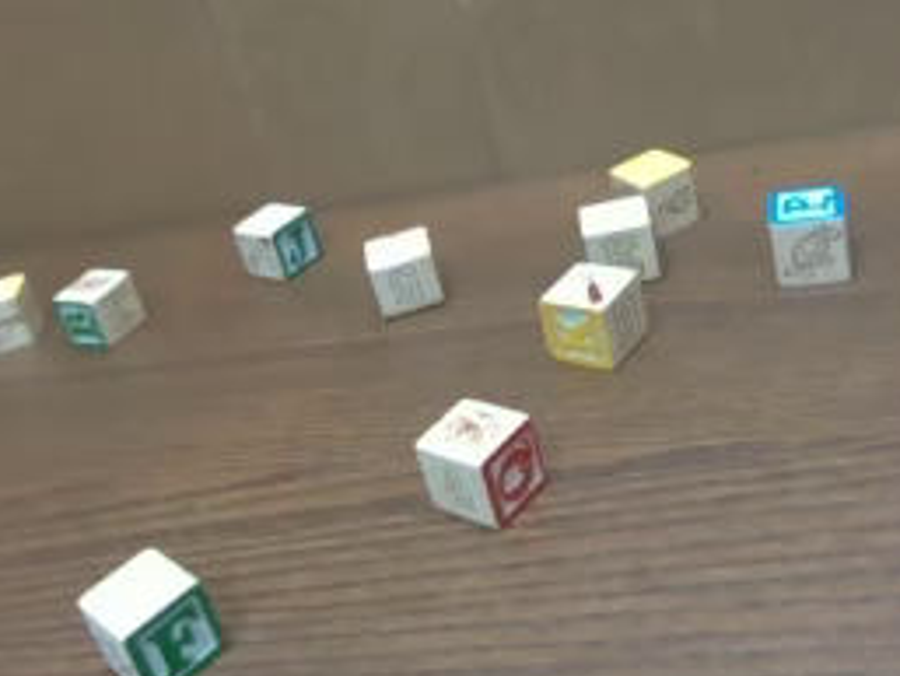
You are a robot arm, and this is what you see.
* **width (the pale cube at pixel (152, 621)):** 4.1 cm
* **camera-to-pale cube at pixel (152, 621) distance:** 34.8 cm
